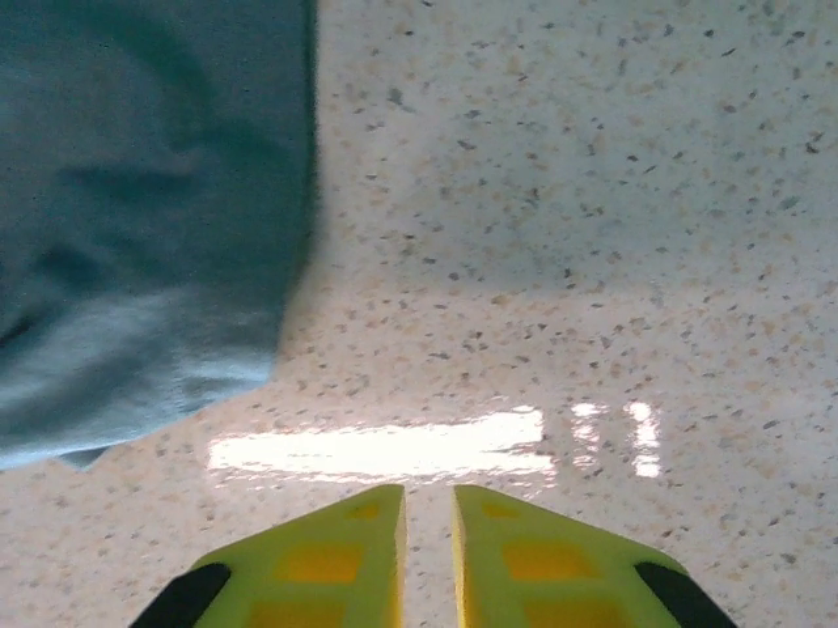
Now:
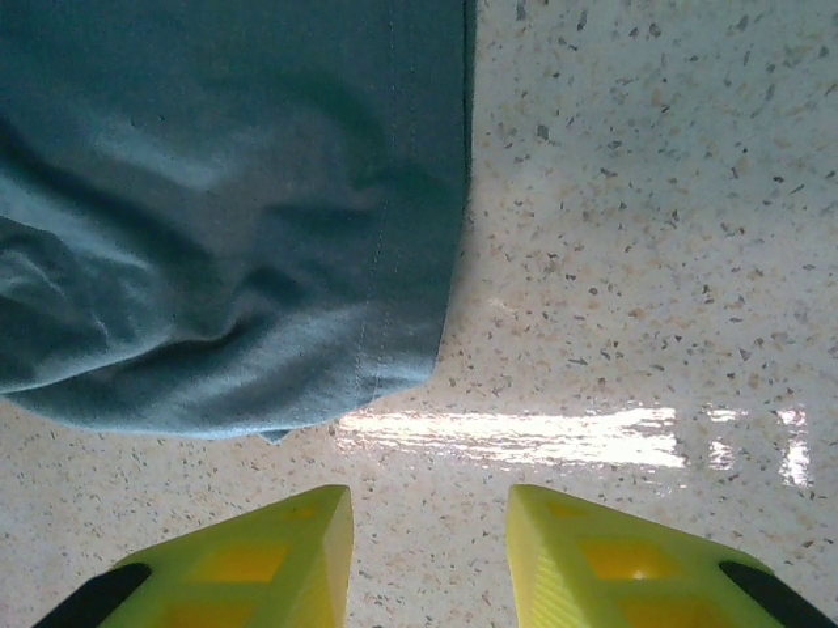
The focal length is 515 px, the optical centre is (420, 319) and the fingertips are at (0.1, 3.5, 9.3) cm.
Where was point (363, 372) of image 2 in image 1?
[184, 372]
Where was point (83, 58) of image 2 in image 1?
out of view
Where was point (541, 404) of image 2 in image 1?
[402, 406]
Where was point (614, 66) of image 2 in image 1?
[470, 27]
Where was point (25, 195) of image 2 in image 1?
out of view
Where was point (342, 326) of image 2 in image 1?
[154, 315]
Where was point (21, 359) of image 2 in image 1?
out of view
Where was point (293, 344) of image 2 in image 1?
[91, 340]
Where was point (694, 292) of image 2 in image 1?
[556, 276]
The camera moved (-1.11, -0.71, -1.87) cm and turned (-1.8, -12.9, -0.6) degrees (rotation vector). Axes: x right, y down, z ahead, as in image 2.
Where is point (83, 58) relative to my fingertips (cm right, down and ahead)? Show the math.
Match in image 1: out of view, so can't triangulate
Depth ~ 17.3 cm
Right of the camera ~ -11.5 cm
Down from the camera ~ -8.9 cm
From the fingertips = (right, down, depth) - fingertips = (-11.5, -8.9, 17.3) - (0.1, 3.5, 9.3) = (-11.6, -12.4, 8.0) cm
Is that point where the fingertips would close? no
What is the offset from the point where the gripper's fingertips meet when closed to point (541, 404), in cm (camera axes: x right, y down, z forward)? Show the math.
Match in image 1: (402, 406)
Lens distortion: small
Without the rotation = (402, 406) rotated by (1.8, 12.9, 0.6) degrees = (518, 391)
Shift in x = 518 - 541 = -23 px
Pixels from centre = 518 - 420 = 98 px
Depth = (focal length * move right - pixels from centre * move ahead) / shift = (515 * (-1.11) - 98 * (-1.87)) / (-23) = (-571.65 - (-183.26)) / (-23) = -388.39 / (-23) = 16.9 cm
Right of the camera = (x - centre x) * depth / focal length = (541 - 420) * 16.9 / 515 = 4.0 cm
Down from the camera = (y - centre y) * depth / focal length = (404 - 319) * 16.9 / 515 = 2.8 cm
From the fingertips = (right, down, depth) - fingertips = (4.0, 2.8, 16.9) - (0.1, 3.5, 9.3) = (3.9, -0.7, 7.6) cm
Is that point where the fingertips would close? no
